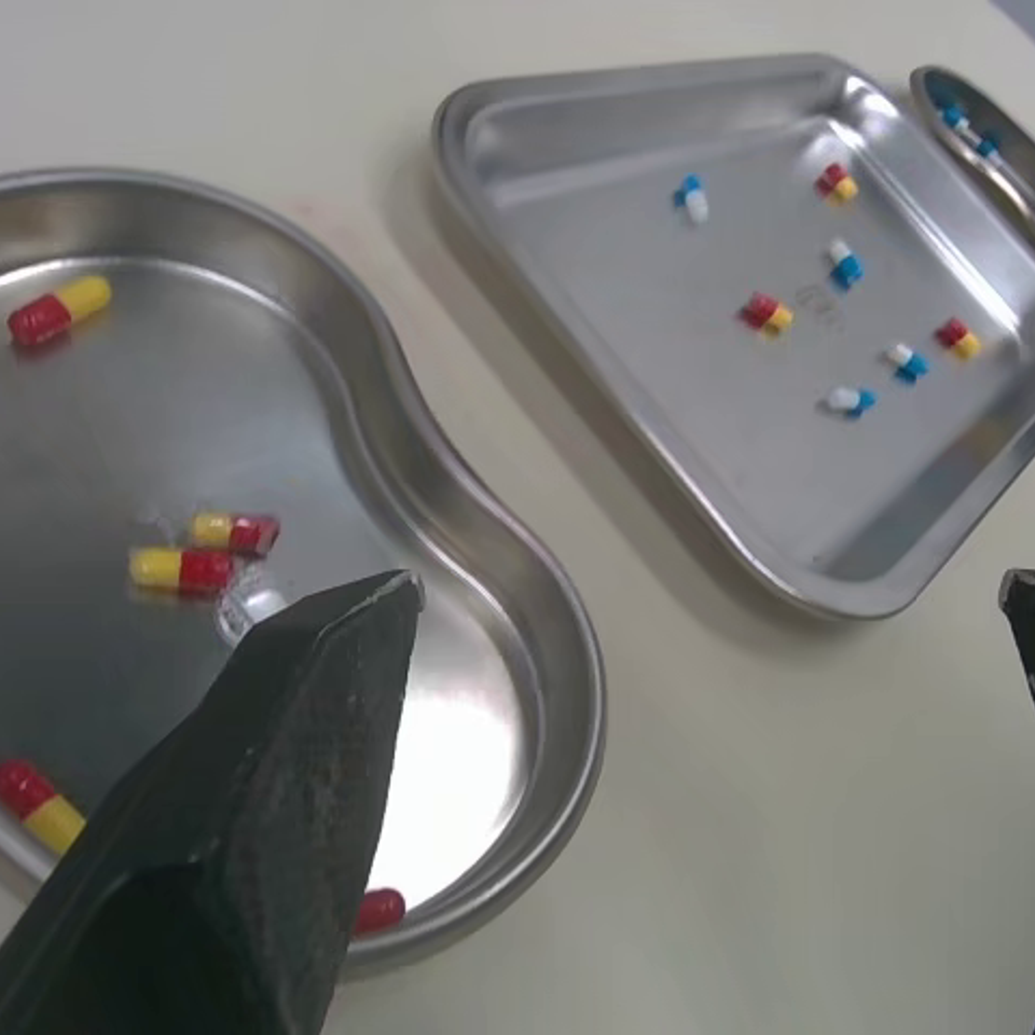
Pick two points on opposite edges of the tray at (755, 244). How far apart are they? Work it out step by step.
True size ≈ 21.3 cm
Opposite edges: (613, 71), (979, 518)
Size in pixels = √((979 - 613)² + (518 - 71)²) = 578 px
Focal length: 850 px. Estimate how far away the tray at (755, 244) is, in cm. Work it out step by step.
Depth = focal length × true size / size in pixels = 850 × 21.3 / 578 = 31.3 cm
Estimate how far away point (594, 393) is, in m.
0.254
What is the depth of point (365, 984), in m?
0.157
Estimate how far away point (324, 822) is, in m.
0.071
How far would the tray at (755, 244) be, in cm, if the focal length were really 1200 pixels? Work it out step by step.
Depth = focal length × true size / size in pixels = 1200 × 21.3 / 578 = 44.2 cm
